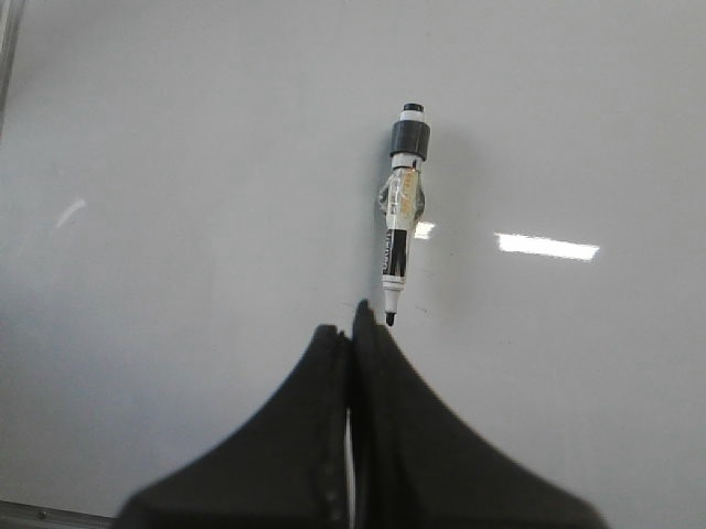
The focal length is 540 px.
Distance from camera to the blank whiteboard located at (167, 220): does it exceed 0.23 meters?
Yes.
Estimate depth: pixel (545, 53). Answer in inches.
Roughly 14.4 inches.
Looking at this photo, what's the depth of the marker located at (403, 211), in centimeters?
Roughly 33.1 centimeters.
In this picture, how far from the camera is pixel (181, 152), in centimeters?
Roughly 36.4 centimeters.
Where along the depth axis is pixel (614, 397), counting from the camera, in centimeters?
Roughly 34.6 centimeters.
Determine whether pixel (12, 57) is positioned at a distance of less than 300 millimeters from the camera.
No.
